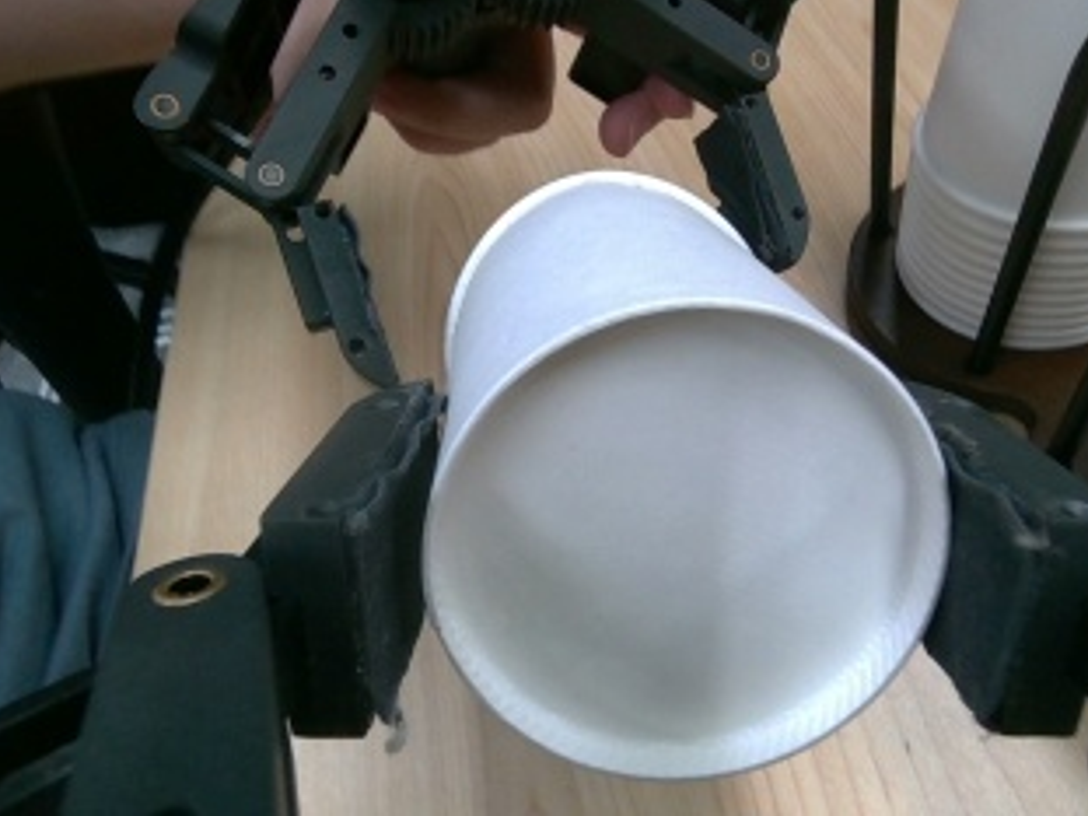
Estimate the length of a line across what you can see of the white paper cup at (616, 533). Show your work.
True size ≈ 5.0 cm
Edges: (476, 688), (818, 313)
Size in the image = √((818 − 476)² + (688 − 313)²) = 508 px
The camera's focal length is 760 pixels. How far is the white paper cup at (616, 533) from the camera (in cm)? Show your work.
Distance = focal length × true size ÷ size in the image = 760 × 5.0 ÷ 508 = 7.5 cm
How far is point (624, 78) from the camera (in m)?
0.195
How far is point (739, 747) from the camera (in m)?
0.081
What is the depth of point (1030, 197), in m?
0.173
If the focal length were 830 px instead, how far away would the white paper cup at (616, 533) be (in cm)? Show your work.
Distance = focal length × true size ÷ size in the image = 830 × 5.0 ÷ 508 = 8.2 cm
